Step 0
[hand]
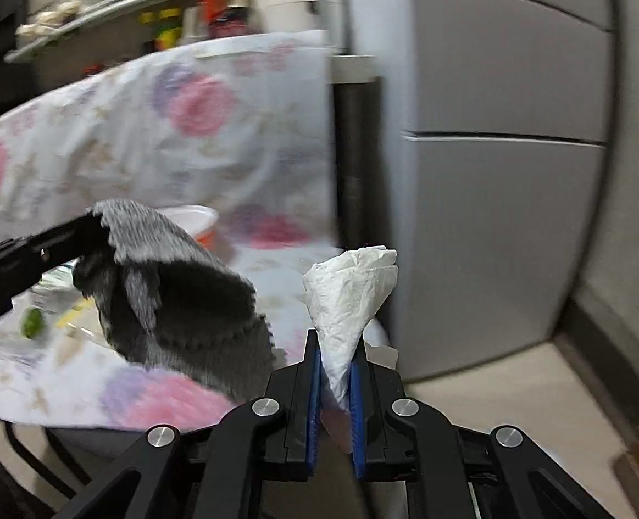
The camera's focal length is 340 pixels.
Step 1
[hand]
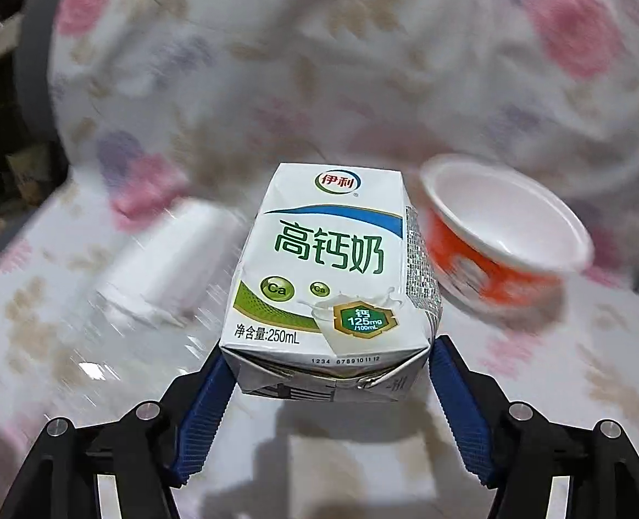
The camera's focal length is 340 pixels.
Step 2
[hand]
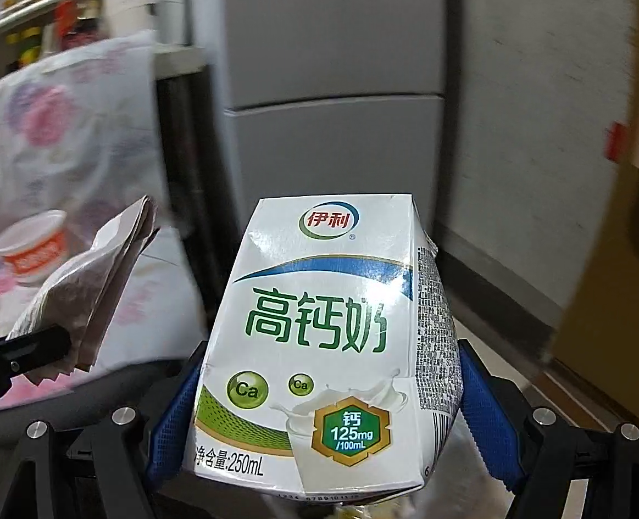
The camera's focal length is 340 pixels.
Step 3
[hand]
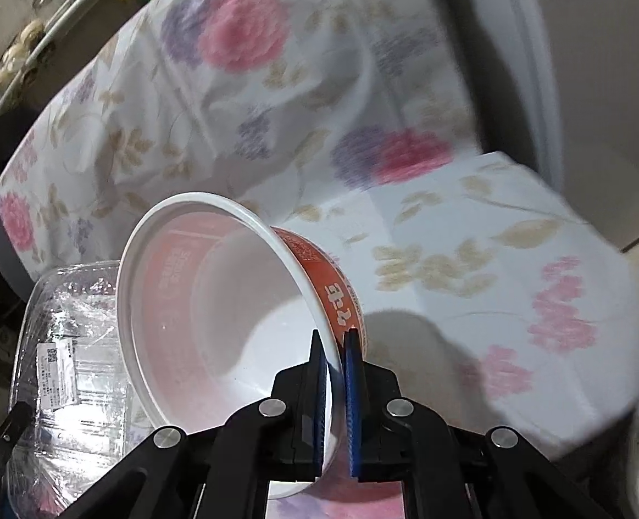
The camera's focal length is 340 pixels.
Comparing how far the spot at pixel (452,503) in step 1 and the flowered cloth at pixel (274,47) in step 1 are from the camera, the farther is the flowered cloth at pixel (274,47) in step 1.
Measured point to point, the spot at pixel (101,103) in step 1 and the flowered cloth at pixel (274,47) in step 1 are 20.0 cm apart.
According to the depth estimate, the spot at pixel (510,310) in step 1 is 22.4 cm from the camera.
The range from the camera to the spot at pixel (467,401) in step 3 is 17.9 cm.
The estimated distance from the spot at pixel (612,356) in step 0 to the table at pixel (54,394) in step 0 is 115.3 cm.
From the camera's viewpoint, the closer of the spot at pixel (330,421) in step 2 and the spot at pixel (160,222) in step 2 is the spot at pixel (330,421) in step 2.
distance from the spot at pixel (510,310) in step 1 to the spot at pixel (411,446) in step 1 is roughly 13.0 cm
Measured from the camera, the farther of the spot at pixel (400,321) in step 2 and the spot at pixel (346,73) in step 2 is the spot at pixel (346,73) in step 2.
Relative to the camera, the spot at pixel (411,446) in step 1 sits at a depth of 16.1 cm.
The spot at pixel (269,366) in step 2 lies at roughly 9.2 cm from the camera.
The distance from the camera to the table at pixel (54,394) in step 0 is 26.8 cm.
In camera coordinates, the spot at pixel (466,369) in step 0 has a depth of 81.7 cm.
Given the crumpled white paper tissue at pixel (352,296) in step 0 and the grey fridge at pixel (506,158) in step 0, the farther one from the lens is the grey fridge.
